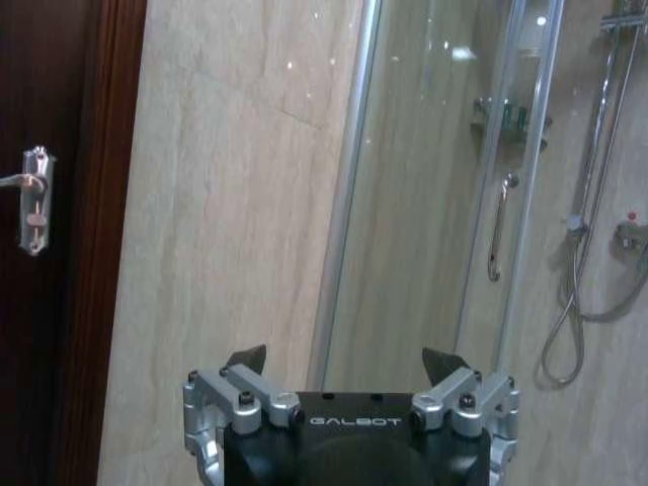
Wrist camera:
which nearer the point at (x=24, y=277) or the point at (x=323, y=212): point at (x=24, y=277)
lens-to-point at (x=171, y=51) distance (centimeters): 65.1
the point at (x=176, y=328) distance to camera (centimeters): 72.0
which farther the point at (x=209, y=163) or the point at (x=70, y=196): point at (x=209, y=163)
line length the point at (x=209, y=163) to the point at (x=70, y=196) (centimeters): 24.8
